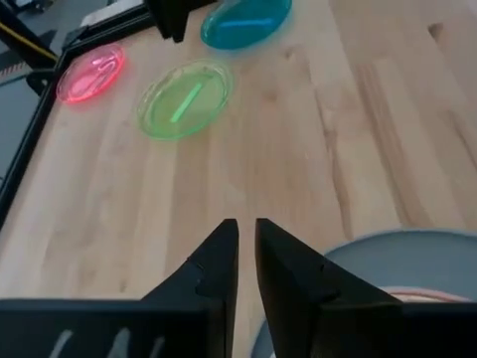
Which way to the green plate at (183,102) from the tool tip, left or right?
Left, judging by the image.

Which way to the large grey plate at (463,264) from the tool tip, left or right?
Right, judging by the image.

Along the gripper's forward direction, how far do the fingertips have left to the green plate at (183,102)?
Looks like 40.8 cm.

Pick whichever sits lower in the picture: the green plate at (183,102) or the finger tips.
The finger tips are lower in the picture.

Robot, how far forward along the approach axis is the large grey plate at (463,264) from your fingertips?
11.9 cm more.

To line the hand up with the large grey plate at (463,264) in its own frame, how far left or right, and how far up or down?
Go 18.6 cm right and 9.1 cm down.

